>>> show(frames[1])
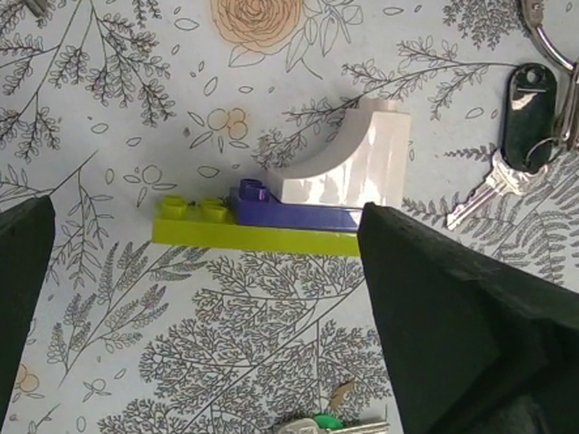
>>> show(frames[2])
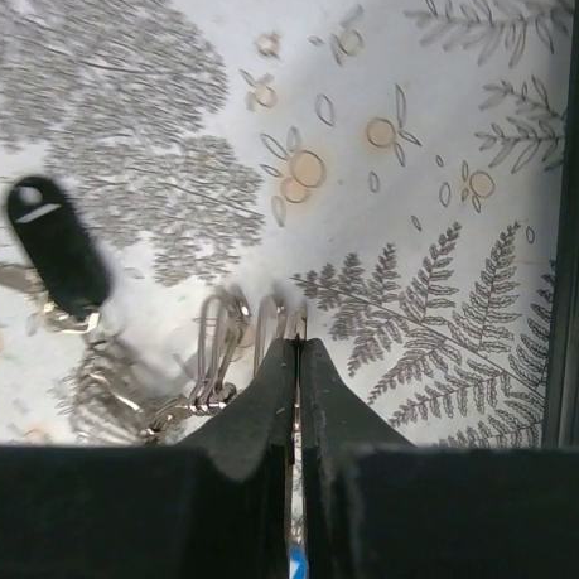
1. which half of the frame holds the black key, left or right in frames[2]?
left
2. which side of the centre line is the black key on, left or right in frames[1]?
right
